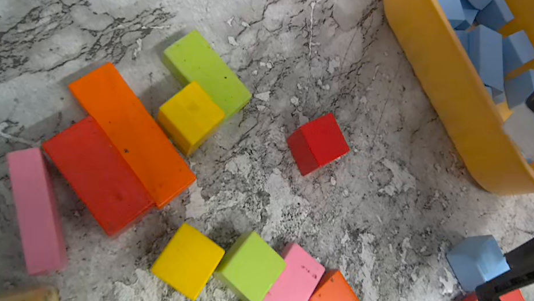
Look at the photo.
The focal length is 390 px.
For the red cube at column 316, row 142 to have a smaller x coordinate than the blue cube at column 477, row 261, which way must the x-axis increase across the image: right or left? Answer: Right
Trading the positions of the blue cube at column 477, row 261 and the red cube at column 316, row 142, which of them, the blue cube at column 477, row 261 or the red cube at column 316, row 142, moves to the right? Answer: The red cube
